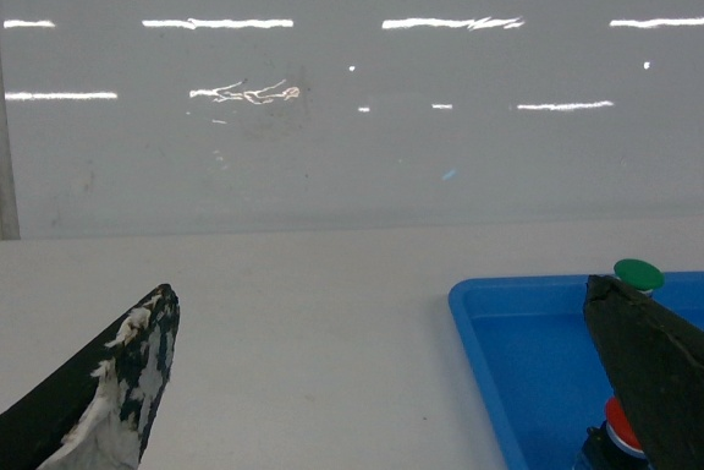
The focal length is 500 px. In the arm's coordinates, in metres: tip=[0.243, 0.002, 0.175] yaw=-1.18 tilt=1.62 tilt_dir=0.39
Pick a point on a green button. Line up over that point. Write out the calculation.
Green button: at (638, 274)
Where the gripper would land: below the image
Error right in the image ~ 0.241 m
Error up in the image ~ 0.251 m
Image right, in the arm's axes = (cos(yaw), sin(yaw)) = (cos(-1.18), sin(-1.18)) = (0.381, -0.925)
Image up, in the arm's axes = (-sin(yaw), cos(yaw)) = (0.925, 0.381)
Move = error right * image right + error up * image up = 0.241 * (0.381, -0.925) + 0.251 * (0.925, 0.381) = (0.324, -0.127) m
Target = tip + move = (0.243, 0.002) + (0.324, -0.127) = (0.567, -0.125) m
Length of the move = sqrt(0.324**2 + (-0.127)**2) = 0.348 m
Already lined up (within 0.02 m)? 0.348 >= 0.02, so no
